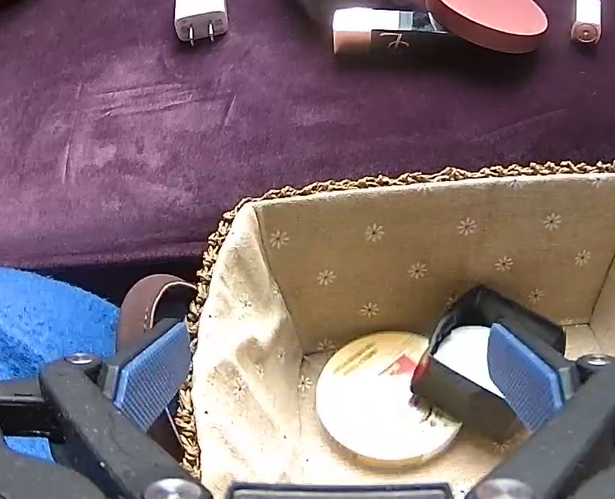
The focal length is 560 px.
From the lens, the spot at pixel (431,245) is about 27 centimeters away.
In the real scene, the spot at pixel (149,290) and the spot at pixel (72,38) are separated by 26 centimeters, point to point.
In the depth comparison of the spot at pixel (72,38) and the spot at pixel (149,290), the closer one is the spot at pixel (149,290).
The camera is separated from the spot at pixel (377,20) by 30 centimeters.
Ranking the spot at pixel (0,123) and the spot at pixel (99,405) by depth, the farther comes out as the spot at pixel (0,123).
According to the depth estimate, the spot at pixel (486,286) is 29 centimeters from the camera.
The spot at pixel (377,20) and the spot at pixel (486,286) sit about 16 centimeters from each other.
